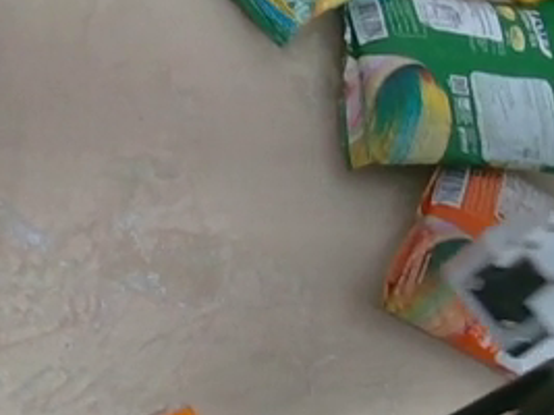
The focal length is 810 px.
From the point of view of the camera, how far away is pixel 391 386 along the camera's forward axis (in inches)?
17.93

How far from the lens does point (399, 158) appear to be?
479mm

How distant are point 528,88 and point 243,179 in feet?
0.636

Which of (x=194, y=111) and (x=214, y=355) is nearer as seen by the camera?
(x=214, y=355)

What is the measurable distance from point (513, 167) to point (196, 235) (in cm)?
20.2

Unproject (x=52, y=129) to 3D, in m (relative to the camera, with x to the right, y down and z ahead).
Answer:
(-0.119, -0.041, 0.425)

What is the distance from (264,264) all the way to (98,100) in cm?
12.7

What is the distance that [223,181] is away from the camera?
45.6cm

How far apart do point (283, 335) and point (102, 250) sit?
108 mm

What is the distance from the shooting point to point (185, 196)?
17.45 inches

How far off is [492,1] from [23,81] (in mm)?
326

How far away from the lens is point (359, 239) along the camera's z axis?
0.479 m

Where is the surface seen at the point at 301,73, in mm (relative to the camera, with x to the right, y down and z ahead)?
(14, -80, 500)

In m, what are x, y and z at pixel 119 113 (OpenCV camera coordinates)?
(-0.087, -0.051, 0.444)

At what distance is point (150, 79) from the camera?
0.458 m

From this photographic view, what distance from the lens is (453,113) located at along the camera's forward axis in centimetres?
49.6

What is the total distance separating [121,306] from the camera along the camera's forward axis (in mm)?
409

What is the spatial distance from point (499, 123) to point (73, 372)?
29.2cm

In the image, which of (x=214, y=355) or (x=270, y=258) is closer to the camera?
(x=214, y=355)

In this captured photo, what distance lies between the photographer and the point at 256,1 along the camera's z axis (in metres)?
0.478
